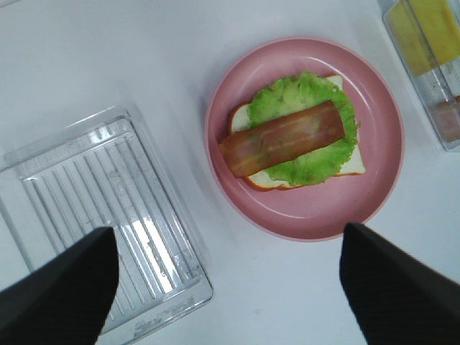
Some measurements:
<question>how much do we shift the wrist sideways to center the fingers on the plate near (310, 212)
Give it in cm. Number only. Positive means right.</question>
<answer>+9.2</answer>
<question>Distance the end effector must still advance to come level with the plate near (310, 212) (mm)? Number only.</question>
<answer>232</answer>
